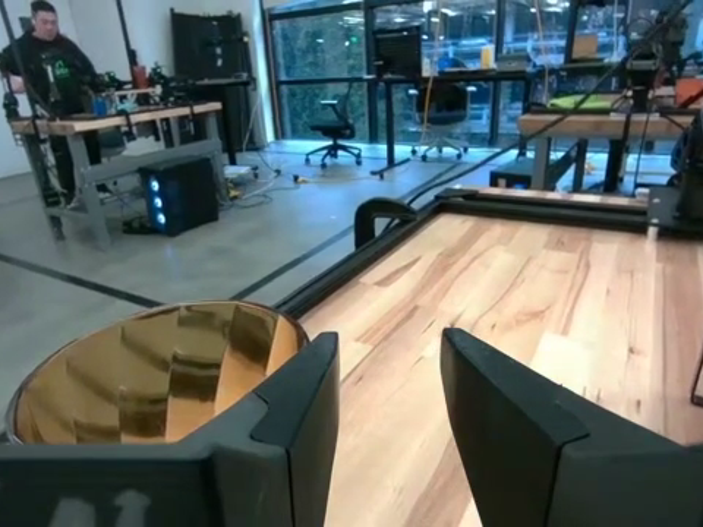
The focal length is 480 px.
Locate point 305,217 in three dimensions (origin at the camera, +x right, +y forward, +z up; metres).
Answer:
(-0.354, 3.640, 0.352)

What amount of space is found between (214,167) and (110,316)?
1601 millimetres

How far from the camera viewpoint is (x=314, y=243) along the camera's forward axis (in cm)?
310.0

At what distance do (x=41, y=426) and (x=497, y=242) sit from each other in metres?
0.61

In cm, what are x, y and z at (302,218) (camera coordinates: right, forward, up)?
(-37.3, 360.5, 33.8)

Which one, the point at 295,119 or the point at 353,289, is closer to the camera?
the point at 353,289

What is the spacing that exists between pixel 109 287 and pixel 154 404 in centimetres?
277.2

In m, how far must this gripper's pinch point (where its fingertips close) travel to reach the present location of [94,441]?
0.12

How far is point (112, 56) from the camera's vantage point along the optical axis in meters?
4.44

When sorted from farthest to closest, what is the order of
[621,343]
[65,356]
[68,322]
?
[68,322], [621,343], [65,356]

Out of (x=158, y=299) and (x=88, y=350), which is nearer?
(x=88, y=350)

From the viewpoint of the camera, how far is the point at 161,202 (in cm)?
327.7

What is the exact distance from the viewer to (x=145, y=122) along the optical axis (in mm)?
3191

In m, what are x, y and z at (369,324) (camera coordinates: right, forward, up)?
(0.018, 0.479, -0.061)

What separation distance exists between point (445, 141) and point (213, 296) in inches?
134.04

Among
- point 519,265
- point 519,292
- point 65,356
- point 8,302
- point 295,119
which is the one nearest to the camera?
point 65,356

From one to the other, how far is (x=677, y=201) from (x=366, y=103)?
4.84m

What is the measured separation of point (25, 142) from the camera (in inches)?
125.69

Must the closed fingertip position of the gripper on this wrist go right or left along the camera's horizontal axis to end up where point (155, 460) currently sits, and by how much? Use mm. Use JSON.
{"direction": "left", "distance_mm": 23}

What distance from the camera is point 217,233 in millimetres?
3375

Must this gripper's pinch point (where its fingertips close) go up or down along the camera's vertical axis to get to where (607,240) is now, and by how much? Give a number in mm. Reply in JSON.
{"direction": "up", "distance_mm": 51}

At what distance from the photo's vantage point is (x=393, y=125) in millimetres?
4788

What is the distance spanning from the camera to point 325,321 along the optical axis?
490mm

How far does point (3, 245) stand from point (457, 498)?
4.03m

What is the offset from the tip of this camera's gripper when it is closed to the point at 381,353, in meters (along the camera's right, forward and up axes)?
(0.019, 0.321, -0.062)

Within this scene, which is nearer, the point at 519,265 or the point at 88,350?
the point at 88,350

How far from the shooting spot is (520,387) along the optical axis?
0.07 m
